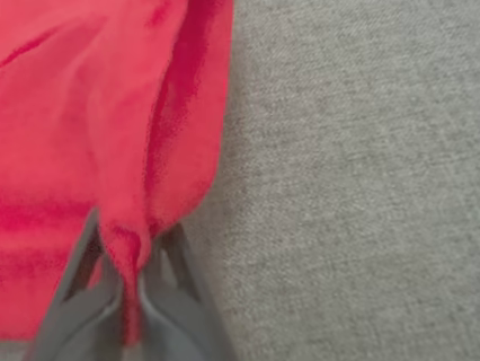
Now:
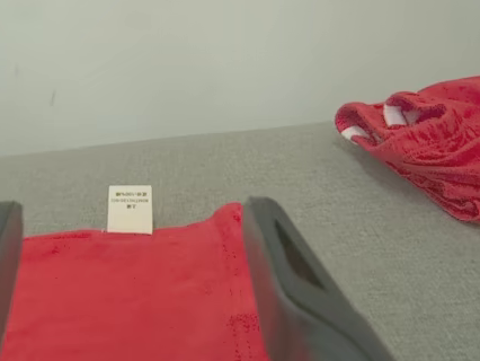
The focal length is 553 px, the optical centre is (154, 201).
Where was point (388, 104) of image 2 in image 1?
out of view
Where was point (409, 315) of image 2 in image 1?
out of view
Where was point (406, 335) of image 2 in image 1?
out of view
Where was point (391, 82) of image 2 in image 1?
out of view
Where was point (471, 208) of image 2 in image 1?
out of view
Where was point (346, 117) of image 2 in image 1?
out of view
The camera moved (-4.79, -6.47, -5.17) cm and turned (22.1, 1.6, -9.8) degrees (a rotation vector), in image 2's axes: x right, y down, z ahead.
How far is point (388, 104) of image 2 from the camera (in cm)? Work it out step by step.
Match in image 1: out of view, so can't triangulate
Depth by eye ≈ 38.6 cm
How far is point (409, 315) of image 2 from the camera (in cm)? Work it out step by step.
Match in image 1: out of view, so can't triangulate
Depth by eye ≈ 25.2 cm
